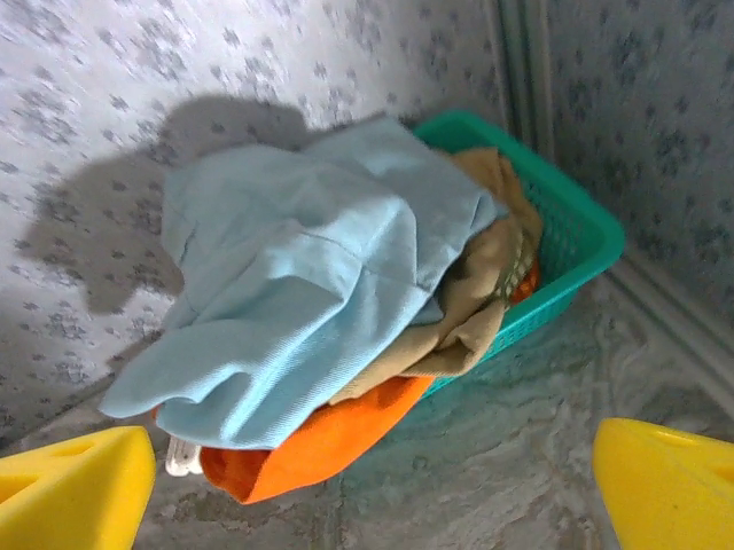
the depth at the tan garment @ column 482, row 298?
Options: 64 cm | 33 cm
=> 33 cm
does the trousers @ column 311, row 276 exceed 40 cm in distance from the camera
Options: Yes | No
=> No
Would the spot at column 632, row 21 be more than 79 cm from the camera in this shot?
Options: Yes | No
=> No
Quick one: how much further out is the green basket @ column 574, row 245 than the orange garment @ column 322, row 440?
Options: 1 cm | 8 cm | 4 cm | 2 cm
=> 8 cm
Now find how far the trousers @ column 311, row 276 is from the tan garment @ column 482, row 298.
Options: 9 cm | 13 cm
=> 13 cm
